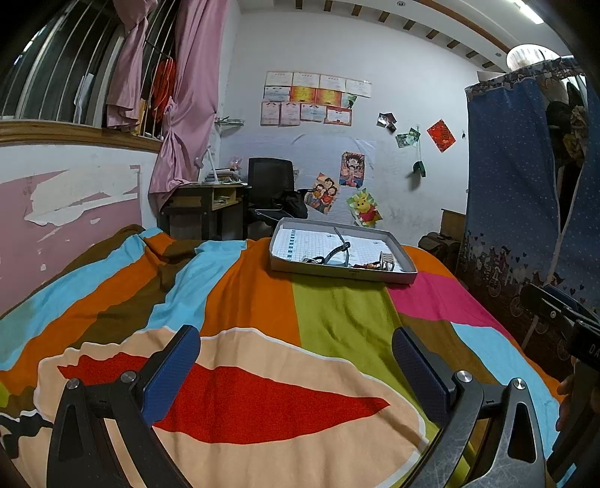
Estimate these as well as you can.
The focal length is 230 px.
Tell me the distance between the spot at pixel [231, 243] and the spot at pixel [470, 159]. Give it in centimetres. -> About 149.8 cm
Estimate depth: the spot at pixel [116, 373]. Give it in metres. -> About 0.231 m
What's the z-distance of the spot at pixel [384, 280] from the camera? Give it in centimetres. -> About 49.7 cm
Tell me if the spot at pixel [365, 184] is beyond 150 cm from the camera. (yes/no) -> Yes
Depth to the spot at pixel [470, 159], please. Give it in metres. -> About 1.061 m
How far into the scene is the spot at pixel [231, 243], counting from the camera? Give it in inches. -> About 34.5 in
